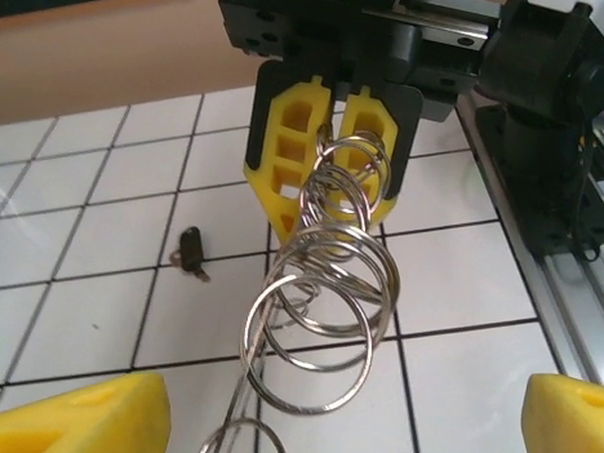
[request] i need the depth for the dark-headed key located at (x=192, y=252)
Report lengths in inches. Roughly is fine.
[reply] I'd say 18 in.
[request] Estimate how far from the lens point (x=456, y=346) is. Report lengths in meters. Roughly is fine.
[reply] 0.35 m, roughly.
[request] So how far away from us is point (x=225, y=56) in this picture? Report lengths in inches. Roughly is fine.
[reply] Depth: 28 in.
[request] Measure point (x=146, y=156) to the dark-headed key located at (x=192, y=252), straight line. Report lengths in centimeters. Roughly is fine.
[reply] Best guess: 19 cm.
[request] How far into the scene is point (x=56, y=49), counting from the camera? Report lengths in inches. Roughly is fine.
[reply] Its depth is about 28 in.
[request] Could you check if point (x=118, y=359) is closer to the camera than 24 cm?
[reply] No.
